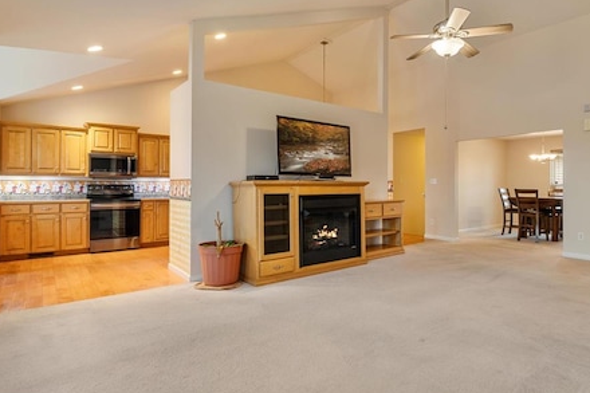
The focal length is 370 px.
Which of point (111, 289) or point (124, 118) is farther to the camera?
point (124, 118)

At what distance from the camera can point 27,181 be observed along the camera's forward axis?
21.7 ft

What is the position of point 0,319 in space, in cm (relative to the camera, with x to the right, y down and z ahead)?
(-239, 102, 339)

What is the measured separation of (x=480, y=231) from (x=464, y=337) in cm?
701

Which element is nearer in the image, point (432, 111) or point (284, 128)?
point (284, 128)

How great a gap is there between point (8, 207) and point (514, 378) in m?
6.85

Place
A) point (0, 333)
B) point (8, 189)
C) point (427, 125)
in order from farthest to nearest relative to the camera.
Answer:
point (427, 125) → point (8, 189) → point (0, 333)

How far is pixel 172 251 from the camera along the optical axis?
526cm

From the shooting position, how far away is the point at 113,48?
5.01m

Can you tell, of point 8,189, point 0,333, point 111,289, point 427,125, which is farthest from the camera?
point 427,125

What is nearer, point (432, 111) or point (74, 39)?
point (74, 39)

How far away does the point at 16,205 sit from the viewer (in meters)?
6.13

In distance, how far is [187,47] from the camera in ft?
17.8

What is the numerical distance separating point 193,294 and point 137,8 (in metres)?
2.86

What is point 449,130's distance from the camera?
7.22 metres

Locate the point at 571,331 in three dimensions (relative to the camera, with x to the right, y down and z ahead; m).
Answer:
(2.08, 1.02, 2.53)

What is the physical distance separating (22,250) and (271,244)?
4173mm

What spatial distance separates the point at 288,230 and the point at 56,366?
253 centimetres

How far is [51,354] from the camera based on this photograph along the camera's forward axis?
105 inches

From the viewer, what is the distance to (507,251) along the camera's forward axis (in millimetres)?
5972

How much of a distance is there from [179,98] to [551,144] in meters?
8.44

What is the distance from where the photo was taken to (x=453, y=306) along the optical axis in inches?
127

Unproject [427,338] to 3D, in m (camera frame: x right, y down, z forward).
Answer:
(0.95, 1.02, 2.55)
